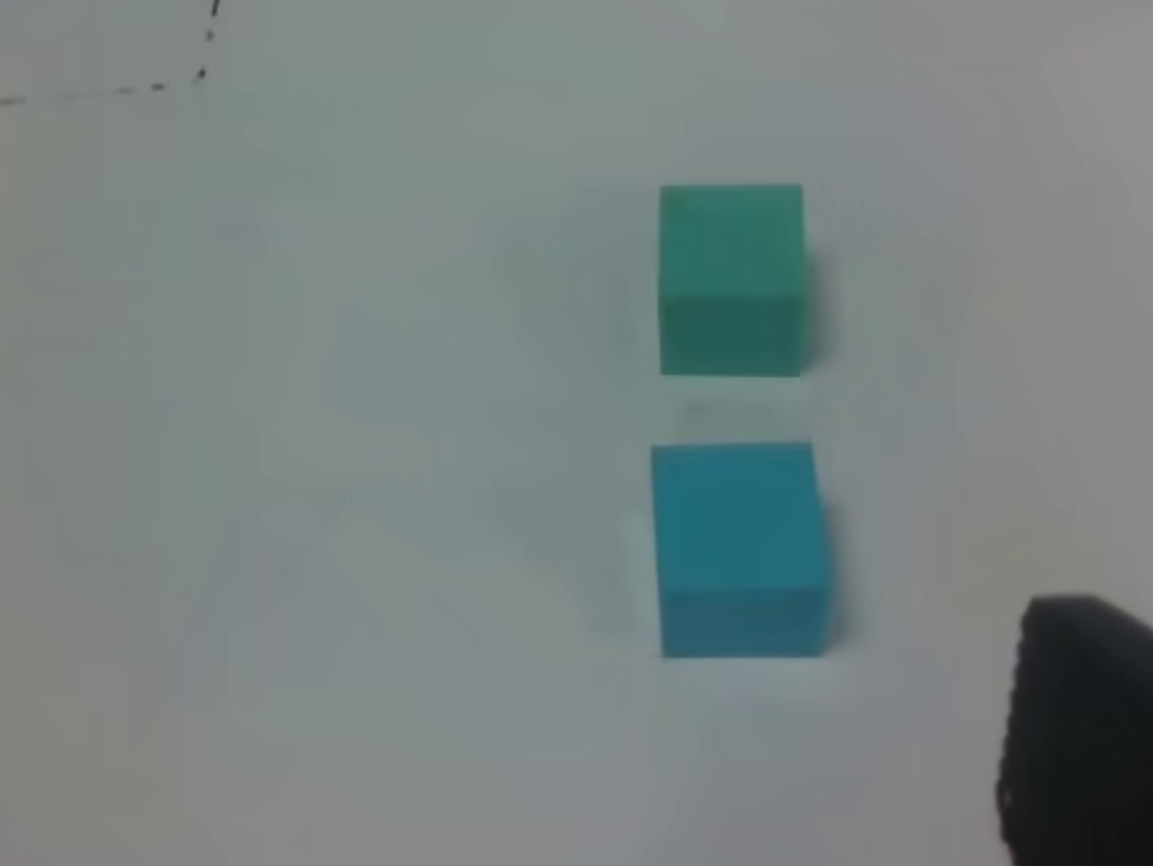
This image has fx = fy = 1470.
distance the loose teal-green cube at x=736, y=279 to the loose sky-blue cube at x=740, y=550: 0.085 meters.
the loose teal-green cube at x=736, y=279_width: 0.041 meters.
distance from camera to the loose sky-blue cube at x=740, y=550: 0.352 meters.
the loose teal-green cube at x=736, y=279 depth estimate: 0.404 meters.
